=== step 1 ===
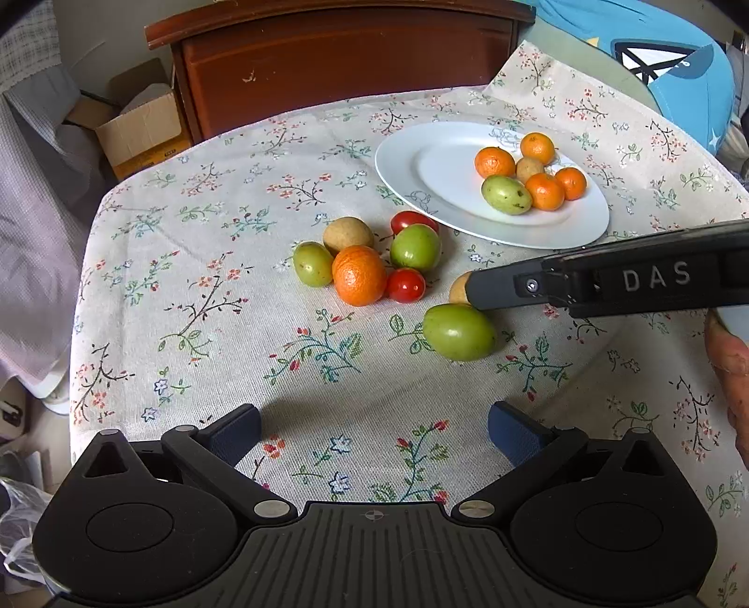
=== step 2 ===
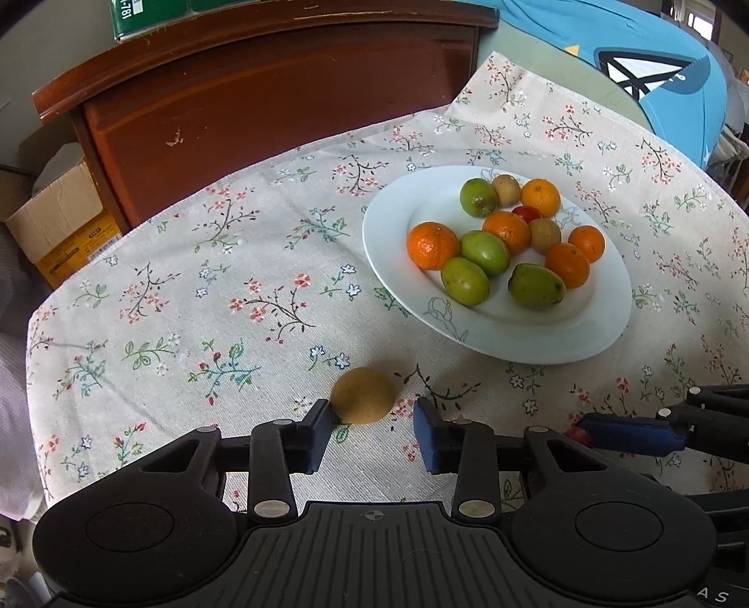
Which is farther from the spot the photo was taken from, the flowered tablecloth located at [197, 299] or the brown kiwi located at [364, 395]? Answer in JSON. {"answer": "flowered tablecloth"}
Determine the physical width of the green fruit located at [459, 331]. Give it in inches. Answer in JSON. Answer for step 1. {"answer_in": 1.3}
